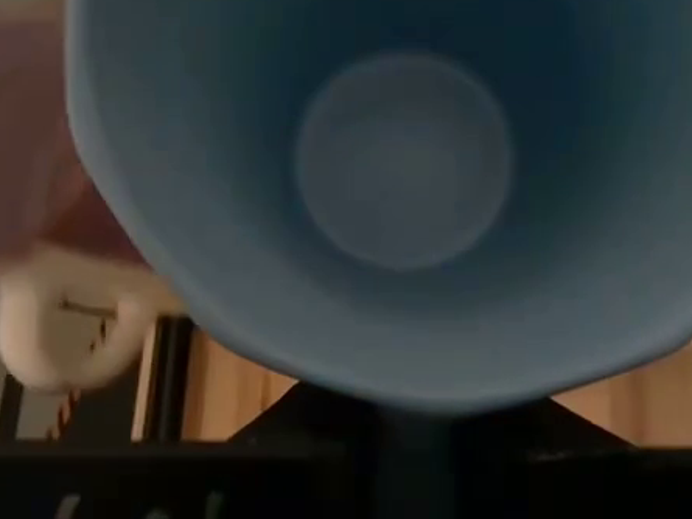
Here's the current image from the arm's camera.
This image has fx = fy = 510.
Compute the norm of the vector from pixel (353, 219) to pixel (299, 120). (in millimeters)
Answer: 30 mm
Between pixel (647, 72) and pixel (94, 365), which is at greater depth?
Answer: Pixel (94, 365)
depth from camera for pixel (299, 120)
(in millimeters)
Answer: 131 mm
How far is pixel (380, 83) from me, looking through this camera? (in millimeters)
Answer: 135 mm
please estimate depth for pixel (353, 219)
(in millimeters)
Answer: 137 mm
Quick check: how far is pixel (94, 365) from pixel (647, 72)? (in millimeters)
Answer: 178 mm
What is the direct line distance between pixel (587, 355) and pixel (380, 83)? (in millimeters)
Answer: 99 mm
Find the distance between pixel (587, 355) and the camera. (in millimeters)
Answer: 58 mm
